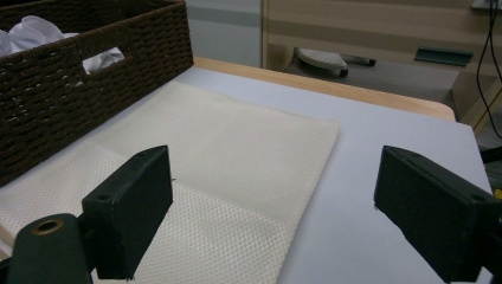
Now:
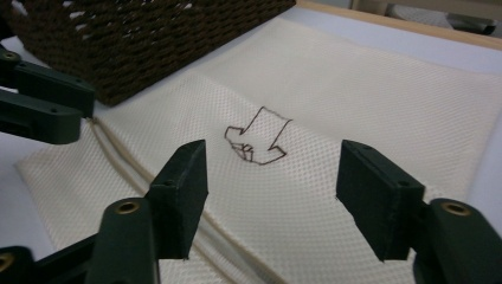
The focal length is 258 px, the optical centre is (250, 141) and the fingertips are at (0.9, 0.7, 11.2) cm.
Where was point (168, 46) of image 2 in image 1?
[61, 121]
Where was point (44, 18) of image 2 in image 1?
out of view
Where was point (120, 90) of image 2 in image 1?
[7, 170]
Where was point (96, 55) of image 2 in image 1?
out of view
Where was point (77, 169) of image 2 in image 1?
out of view
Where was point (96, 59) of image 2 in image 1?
out of view
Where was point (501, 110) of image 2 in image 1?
[332, 149]
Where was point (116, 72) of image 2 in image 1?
[1, 154]
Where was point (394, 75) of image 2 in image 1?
[263, 127]
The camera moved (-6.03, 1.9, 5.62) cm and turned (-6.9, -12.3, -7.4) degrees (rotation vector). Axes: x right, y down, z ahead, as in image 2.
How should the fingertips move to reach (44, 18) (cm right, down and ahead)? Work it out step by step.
Same point in image 1: out of view, so can't triangulate
Depth ~ 23.7 cm
Right of the camera ~ -19.1 cm
Down from the camera ~ -11.5 cm
From the fingertips = (right, down, depth) - fingertips = (-19.1, -11.5, 23.7) - (0.9, 0.7, 11.2) = (-20.0, -12.2, 12.5) cm
Is that point where the fingertips would close? no
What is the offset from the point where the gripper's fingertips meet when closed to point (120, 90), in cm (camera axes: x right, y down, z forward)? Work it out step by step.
Same point in image 1: (7, 170)
Lens distortion: small
With the camera's turn undone = (7, 170) rotated by (6.9, 12.3, 7.4) degrees = (95, 113)
Disparity in x = 95 - 120 = -25 px
Pixels from centre = 95 - 250 = -155 px
Depth = (focal length * move right - pixels from centre * move ahead) / disparity = (258 * (-6.03) - (-155) * 5.62) / (-25) = (-1555.74 - (-871.1)) / (-25) = -684.64 / (-25) = 27.4 cm
Right of the camera = (x - centre x) * depth / focal length = (120 - 250) * 27.4 / 258 = -13.8 cm
Down from the camera = (y - centre y) * depth / focal length = (90 - 141) * 27.4 / 258 = -5.4 cm
From the fingertips = (right, down, depth) - fingertips = (-13.8, -5.4, 27.4) - (0.9, 0.7, 11.2) = (-14.7, -6.1, 16.2) cm
Is that point where the fingertips would close? no
